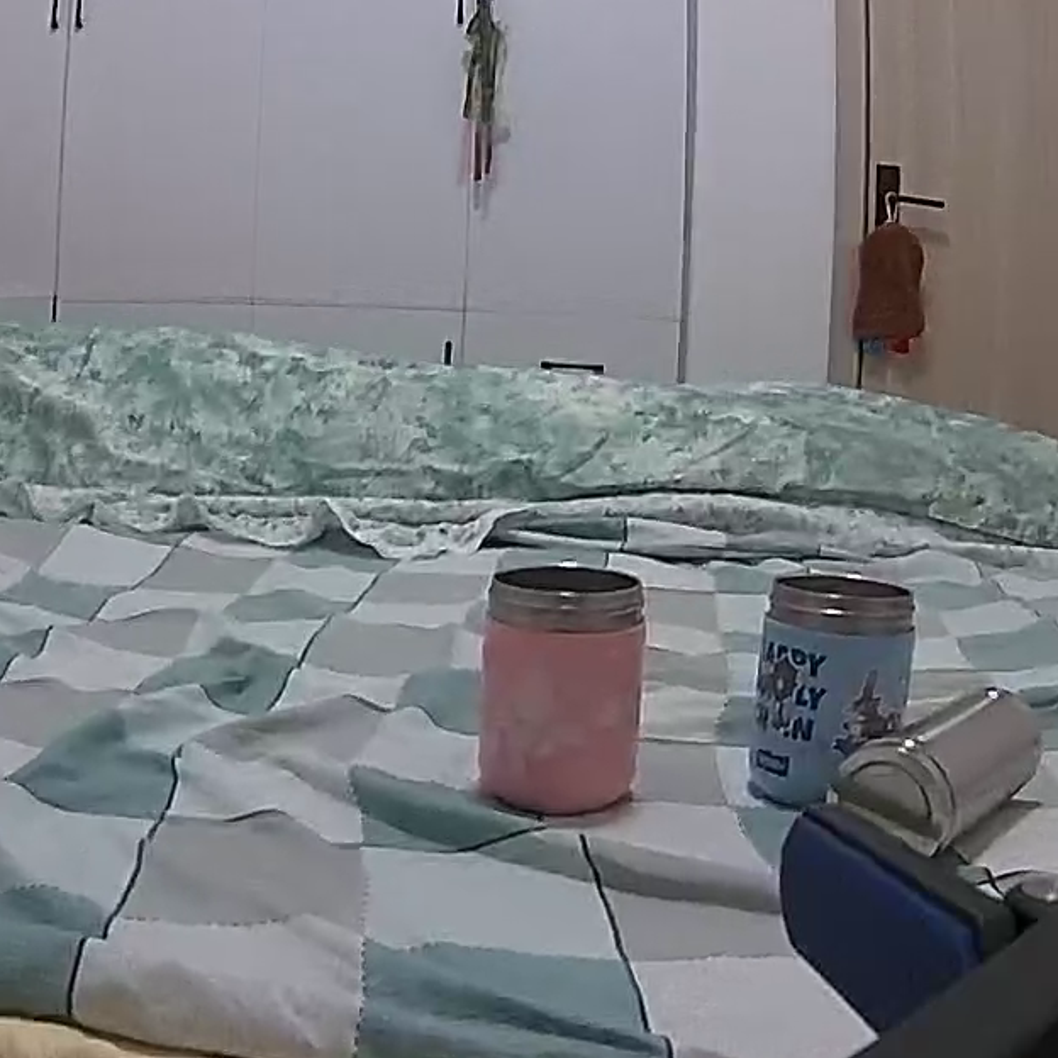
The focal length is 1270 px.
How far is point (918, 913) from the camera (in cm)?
10.5
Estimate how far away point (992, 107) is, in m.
2.29
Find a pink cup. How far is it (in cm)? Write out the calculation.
Pixel: (570, 631)
Opposite edges: (482, 688), (642, 696)
Apparent size = sqrt((642 - 482)^2 + (696 - 688)^2) = 160 px
Physical size ≈ 7.9 cm
Depth = focal length * physical size / apparent size = 1270 * 7.9 / 160 = 62.7 cm
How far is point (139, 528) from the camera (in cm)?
121.8
